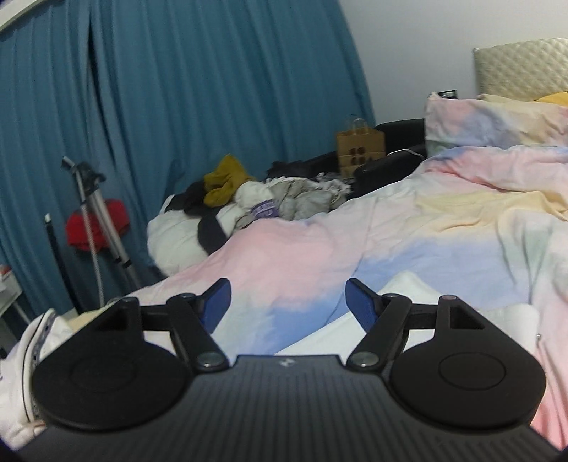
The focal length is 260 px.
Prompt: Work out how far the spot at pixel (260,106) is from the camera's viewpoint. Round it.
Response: Approximately 157 cm.

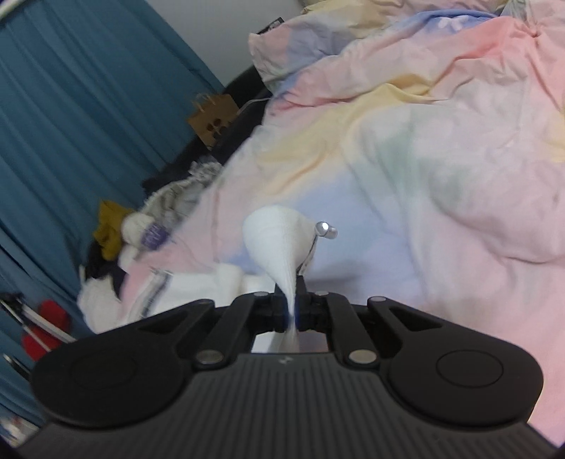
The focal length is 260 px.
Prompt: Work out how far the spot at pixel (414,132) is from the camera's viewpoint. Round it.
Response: Approximately 31 cm.

